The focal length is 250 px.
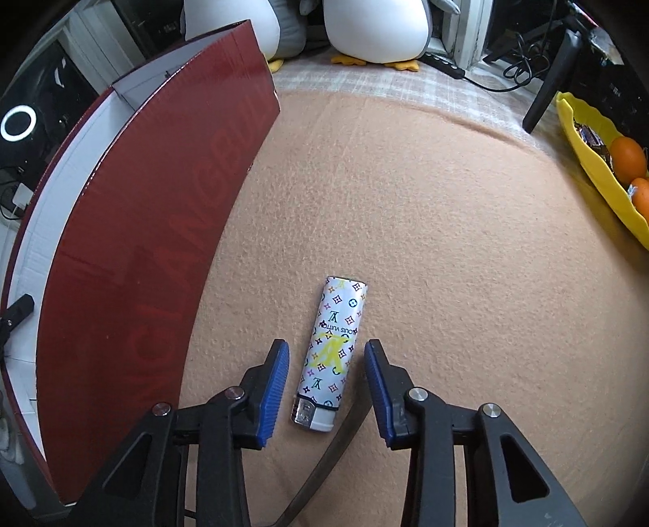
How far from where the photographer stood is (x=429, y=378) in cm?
12.1

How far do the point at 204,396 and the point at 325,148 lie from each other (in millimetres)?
193

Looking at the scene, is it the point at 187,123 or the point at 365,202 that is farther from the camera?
the point at 365,202

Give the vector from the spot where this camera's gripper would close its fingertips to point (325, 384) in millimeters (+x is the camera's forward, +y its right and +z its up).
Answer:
(-11, -1, -15)

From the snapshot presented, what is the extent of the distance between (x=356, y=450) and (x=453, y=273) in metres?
0.116

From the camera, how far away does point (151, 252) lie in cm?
10.1

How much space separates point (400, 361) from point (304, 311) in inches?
2.36

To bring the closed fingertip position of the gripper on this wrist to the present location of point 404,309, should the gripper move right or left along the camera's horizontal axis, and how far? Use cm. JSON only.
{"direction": "right", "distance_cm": 4.2}

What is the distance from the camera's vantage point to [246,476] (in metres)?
0.114

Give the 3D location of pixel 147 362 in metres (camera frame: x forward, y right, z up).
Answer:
(0.104, -0.095, -0.043)

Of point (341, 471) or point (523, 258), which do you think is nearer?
point (341, 471)

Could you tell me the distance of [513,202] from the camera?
143mm

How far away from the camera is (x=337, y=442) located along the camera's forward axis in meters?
0.117

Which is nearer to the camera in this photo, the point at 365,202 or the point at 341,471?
the point at 341,471

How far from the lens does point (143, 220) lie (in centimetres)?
9.2

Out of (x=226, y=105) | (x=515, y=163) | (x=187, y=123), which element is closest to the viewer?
(x=187, y=123)

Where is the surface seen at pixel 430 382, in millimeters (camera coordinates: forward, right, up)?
(120, 57, -55)

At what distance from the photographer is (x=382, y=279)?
140 millimetres

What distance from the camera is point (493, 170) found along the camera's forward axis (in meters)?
0.152

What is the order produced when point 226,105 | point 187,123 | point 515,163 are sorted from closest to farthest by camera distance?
point 187,123
point 226,105
point 515,163

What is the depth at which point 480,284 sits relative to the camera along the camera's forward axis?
0.131 m

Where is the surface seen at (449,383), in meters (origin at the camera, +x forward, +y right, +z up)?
(0.119, 0.069, -0.057)

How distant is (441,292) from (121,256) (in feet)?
0.542

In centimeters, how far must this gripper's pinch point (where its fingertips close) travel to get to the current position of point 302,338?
1.6

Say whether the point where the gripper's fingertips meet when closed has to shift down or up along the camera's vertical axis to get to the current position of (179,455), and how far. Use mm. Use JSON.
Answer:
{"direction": "down", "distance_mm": 21}

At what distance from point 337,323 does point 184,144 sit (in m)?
0.125

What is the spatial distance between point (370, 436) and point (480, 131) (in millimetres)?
255
